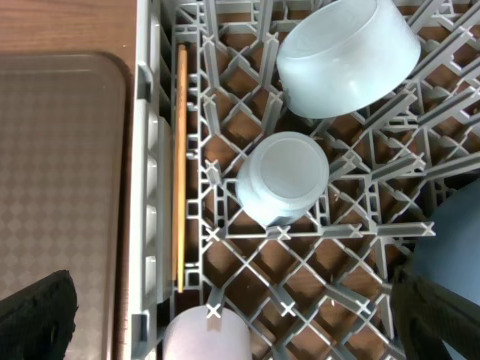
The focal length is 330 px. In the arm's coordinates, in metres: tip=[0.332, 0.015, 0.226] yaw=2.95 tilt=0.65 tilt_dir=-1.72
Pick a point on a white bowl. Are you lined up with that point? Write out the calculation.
White bowl: pixel (348, 55)
Where the gripper would land if lowered straight down: (234, 264)
Offset right in the image: about 0.084 m
Offset up in the image: about 0.153 m
Image right, in the arm's axes = (cos(yaw), sin(yaw)) = (cos(2.95), sin(2.95)) = (-0.982, 0.190)
Image up, in the arm's axes = (-sin(yaw), cos(yaw)) = (-0.190, -0.982)
Move = offset right * image right + offset up * image up = 0.084 * (-0.982, 0.190) + 0.153 * (-0.190, -0.982) = (-0.112, -0.134) m
Target = tip + move = (0.332, 0.015) + (-0.112, -0.134) = (0.220, -0.119) m
Distance to move = sqrt((-0.112)^2 + (-0.134)^2) = 0.175 m
Lined up (within 0.02 m)? 0.175 >= 0.02, so no
